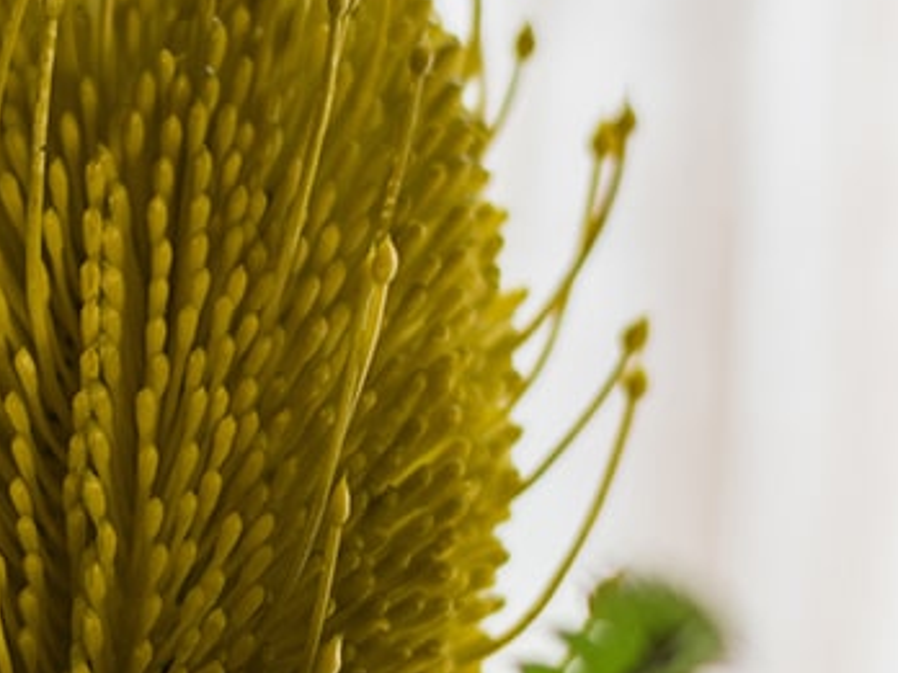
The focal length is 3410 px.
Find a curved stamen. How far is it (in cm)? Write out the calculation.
Location: (592, 511)
Endpoints: (494, 653), (630, 328)
Span in pixels = √((630 - 494)² + (653 - 328)²) = 352 px
True span ≈ 3.0 cm
Depth = focal length × true span / span in pixels = 3410 × 3.0 / 352 = 29.1 cm
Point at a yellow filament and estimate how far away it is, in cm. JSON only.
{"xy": [39, 171], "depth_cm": 27.2}
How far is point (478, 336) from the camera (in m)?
0.287
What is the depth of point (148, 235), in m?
0.273
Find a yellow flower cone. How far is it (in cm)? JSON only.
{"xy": [169, 421], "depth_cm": 27.2}
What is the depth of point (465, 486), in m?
0.283
